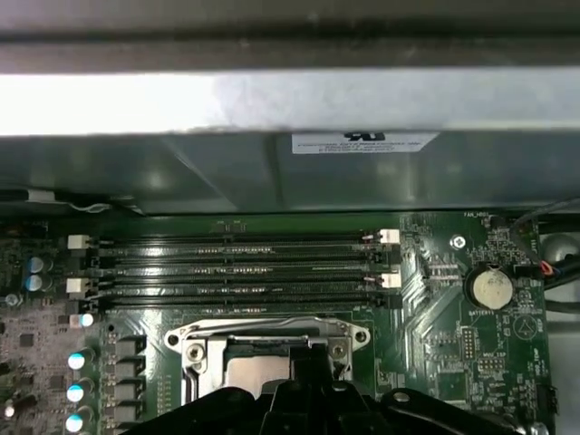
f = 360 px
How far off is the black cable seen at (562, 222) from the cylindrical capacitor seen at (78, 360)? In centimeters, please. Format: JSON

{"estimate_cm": 26.6}

